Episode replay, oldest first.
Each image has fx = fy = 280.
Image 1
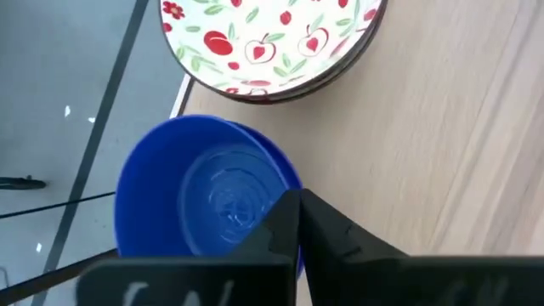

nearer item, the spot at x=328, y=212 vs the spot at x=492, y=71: the spot at x=328, y=212
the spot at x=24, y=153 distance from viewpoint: 61.8 in
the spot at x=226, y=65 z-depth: 6.2 in
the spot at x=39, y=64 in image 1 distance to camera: 62.4 in
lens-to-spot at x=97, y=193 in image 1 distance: 56.0 in
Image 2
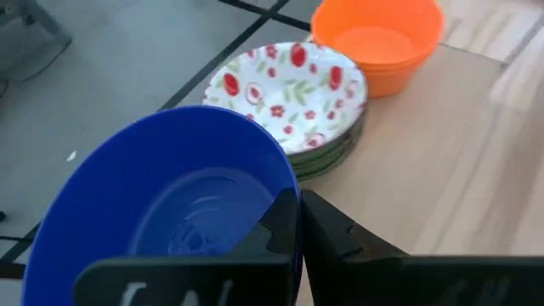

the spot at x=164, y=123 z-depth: 5.3 in
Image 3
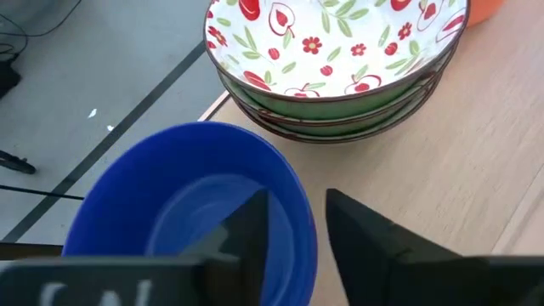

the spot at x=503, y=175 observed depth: 6.4 in
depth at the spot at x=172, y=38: 66.3 in
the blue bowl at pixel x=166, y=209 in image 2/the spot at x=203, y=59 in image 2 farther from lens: the spot at x=203, y=59 in image 2
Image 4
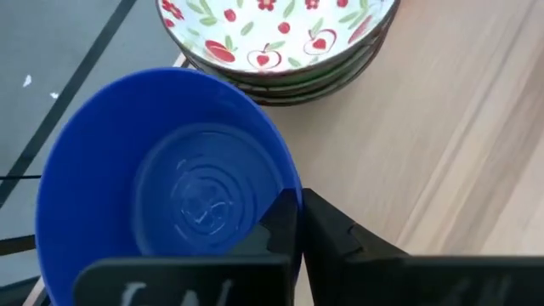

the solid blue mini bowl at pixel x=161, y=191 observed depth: 5.6 in
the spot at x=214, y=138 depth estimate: 5.5 in
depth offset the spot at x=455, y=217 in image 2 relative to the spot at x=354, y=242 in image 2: 7.6 in
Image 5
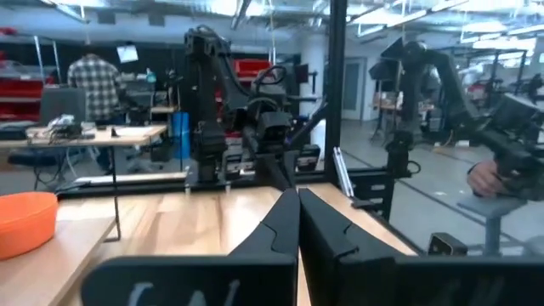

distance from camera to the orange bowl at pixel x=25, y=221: 15.2 in
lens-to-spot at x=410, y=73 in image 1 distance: 7.0 in
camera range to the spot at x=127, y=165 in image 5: 102.2 in
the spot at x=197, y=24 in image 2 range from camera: 78.9 in
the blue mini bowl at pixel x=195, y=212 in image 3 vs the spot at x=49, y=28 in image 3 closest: the blue mini bowl at pixel x=195, y=212 in image 3
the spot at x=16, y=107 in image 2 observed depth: 72.6 in
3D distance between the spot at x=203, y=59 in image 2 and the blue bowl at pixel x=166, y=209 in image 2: 72.1 in
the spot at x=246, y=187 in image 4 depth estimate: 5.4 in
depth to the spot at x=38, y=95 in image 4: 53.7 in
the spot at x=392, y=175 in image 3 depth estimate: 6.9 in
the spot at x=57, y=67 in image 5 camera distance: 141.9 in
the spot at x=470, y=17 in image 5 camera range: 165.1 in
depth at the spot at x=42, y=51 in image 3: 74.0 in
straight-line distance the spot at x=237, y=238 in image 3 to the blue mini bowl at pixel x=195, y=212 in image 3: 4.8 in
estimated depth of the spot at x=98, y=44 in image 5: 148.0 in
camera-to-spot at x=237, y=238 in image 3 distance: 2.6 in
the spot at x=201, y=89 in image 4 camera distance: 4.5 in
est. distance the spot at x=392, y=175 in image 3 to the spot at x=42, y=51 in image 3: 98.3 in
